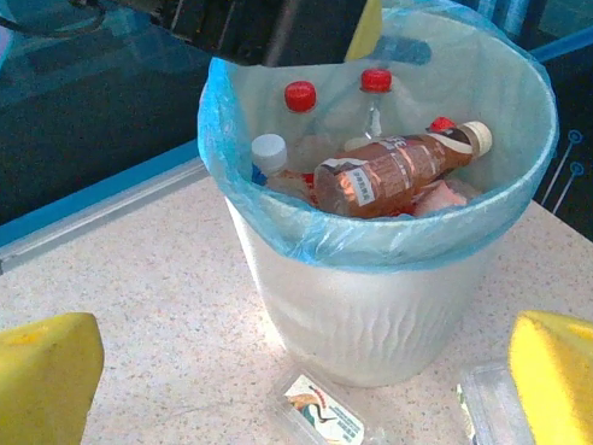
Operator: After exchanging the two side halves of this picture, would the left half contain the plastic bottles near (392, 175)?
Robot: yes
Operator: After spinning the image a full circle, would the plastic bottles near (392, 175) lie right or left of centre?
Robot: right
